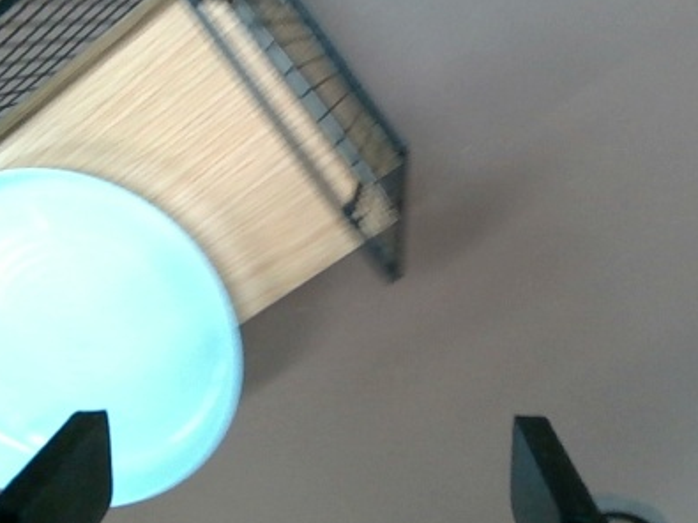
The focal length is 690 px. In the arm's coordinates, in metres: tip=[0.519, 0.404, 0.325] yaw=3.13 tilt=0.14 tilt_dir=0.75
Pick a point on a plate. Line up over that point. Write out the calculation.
Plate: at (46, 295)
Going straight down, the gripper lands at: (386, 186)
Gap right in the picture ~ -0.170 m
Gap up in the picture ~ -0.037 m
Picture right, in the arm's axes = (cos(yaw), sin(yaw)) = (cos(3.13), sin(3.13)) = (-1.000, 0.012)
Picture up, in the arm's axes = (-sin(yaw), cos(yaw)) = (-0.012, -1.000)
Move = gap right * picture right + gap up * picture up = -0.170 * (-1.000, 0.012) + (-0.037) * (-0.012, -1.000) = (0.170, 0.035) m
Goal = tip + move = (0.519, 0.404) + (0.170, 0.035) = (0.689, 0.439) m
Distance to move = sqrt(0.170**2 + 0.035**2) = 0.174 m
Lined up to begin with (within 0.02 m)? 0.174 >= 0.02, so no
